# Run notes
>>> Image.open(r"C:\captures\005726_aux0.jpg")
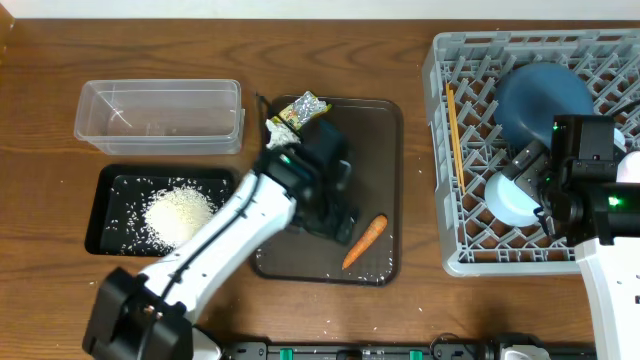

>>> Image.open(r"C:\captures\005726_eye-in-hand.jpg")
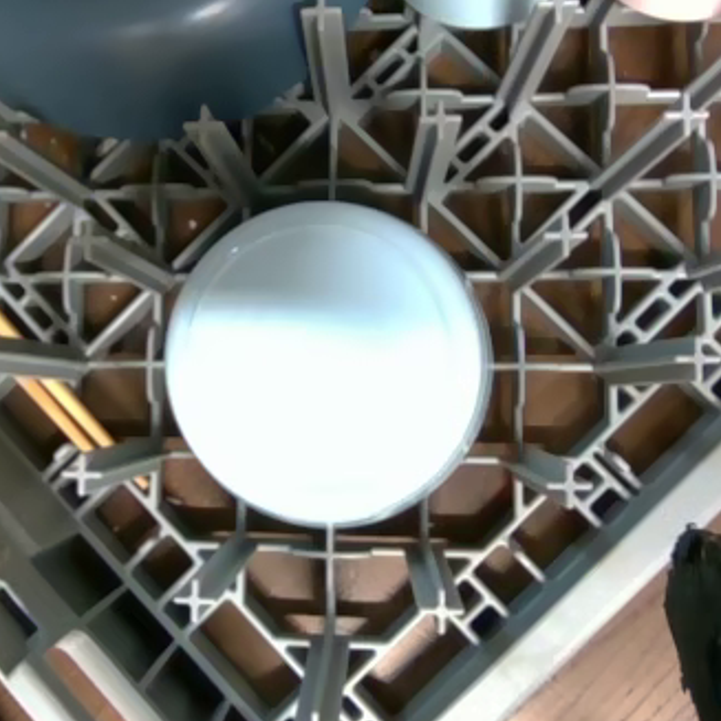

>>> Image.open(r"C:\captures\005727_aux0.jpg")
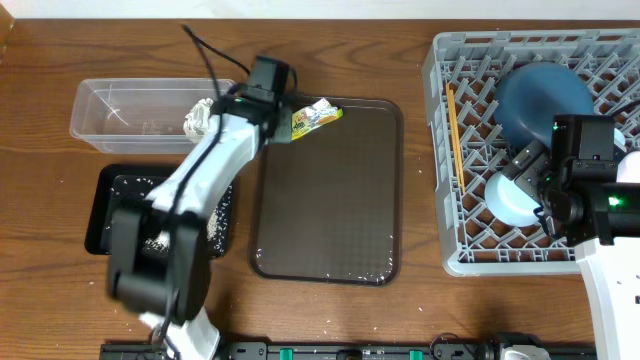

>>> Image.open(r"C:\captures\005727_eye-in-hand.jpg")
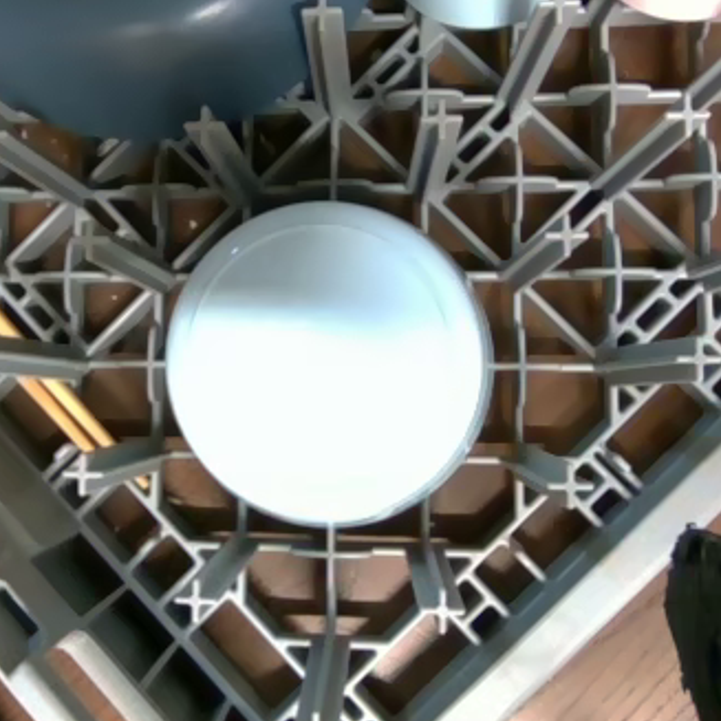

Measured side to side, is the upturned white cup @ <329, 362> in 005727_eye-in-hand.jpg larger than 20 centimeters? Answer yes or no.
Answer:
no
